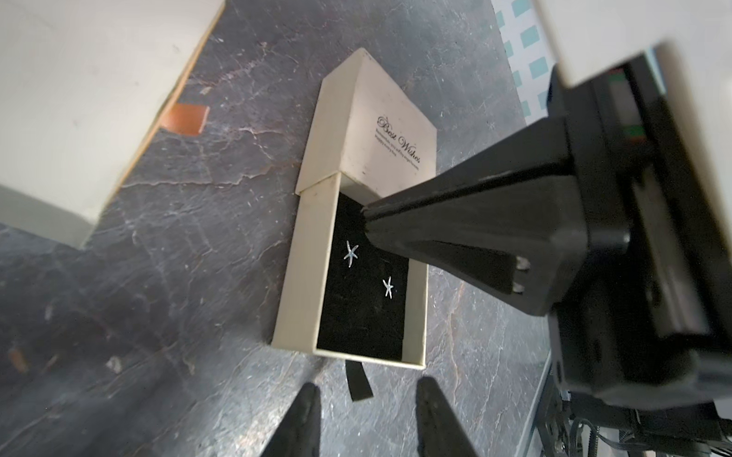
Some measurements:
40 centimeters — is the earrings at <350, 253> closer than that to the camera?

yes

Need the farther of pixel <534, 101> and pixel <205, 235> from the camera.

That's pixel <534, 101>.

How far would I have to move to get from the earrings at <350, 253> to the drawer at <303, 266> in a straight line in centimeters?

About 2.8 centimeters apart.

